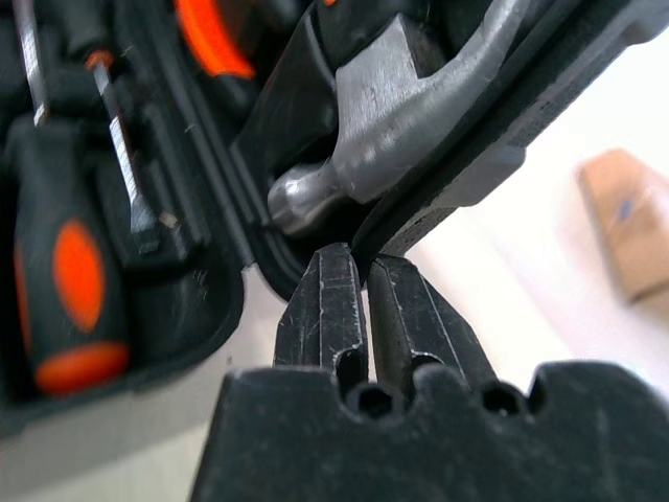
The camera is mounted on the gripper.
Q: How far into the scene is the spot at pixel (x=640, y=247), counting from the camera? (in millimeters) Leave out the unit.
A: 229
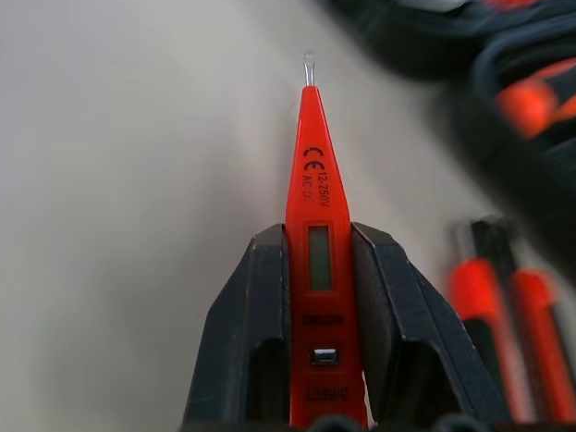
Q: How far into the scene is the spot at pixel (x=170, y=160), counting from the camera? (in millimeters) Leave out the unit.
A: 113
